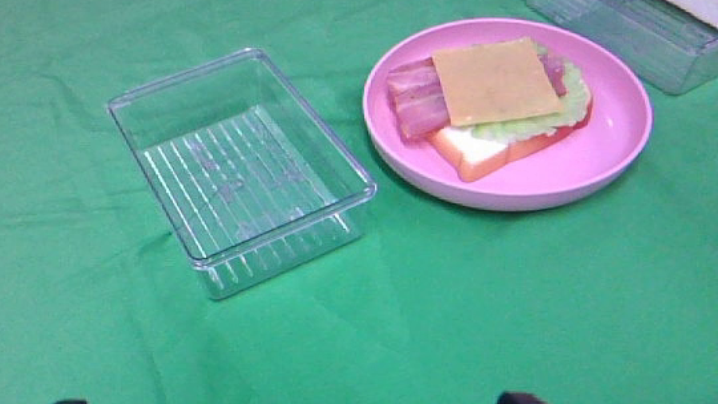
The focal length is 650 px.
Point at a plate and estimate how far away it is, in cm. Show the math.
Location: (563, 173)
Edge pixels: (364, 114), (652, 114)
Size in the image = 652 - 364 = 288 px
Actual size ≈ 20.6 cm
Distance from the camera = focal length · actual size / size in the image = 650 · 20.6 / 288 = 46.5 cm
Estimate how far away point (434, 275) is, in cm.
44.2
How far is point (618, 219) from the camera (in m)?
0.460
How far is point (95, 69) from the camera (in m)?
0.614
